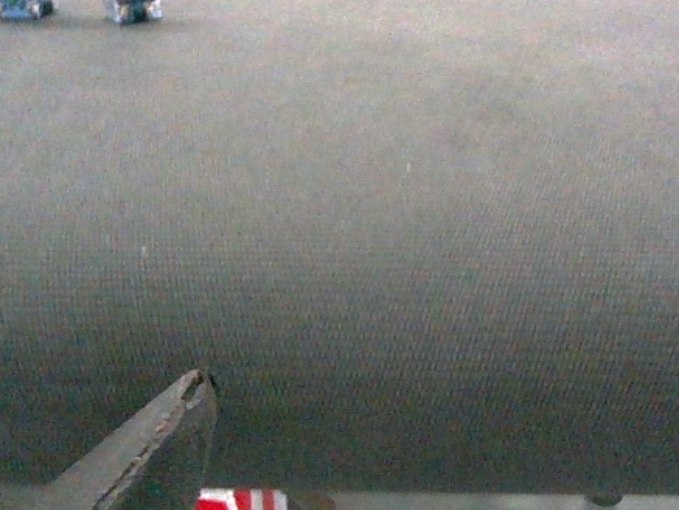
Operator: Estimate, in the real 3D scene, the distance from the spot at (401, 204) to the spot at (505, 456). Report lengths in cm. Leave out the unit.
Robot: 8.2
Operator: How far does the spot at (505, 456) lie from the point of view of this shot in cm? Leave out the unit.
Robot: 17.1
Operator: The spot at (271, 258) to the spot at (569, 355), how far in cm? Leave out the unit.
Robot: 8.6
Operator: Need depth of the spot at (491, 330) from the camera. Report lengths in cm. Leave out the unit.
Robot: 16.6
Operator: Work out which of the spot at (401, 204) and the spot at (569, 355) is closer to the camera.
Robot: spot at (569, 355)
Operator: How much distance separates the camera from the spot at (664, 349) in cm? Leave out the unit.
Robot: 16.0
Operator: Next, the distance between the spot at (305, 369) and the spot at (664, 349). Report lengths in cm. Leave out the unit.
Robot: 9.7
